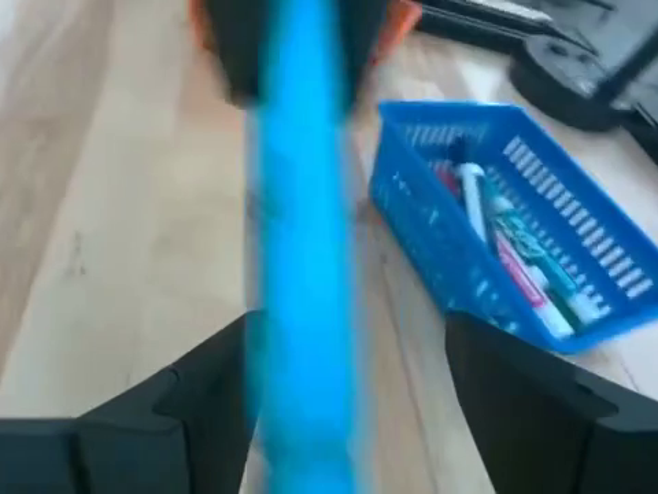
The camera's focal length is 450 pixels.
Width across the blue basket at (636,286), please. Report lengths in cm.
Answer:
roughly 15.2 cm
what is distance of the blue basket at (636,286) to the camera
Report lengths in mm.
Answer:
I'd estimate 234 mm.
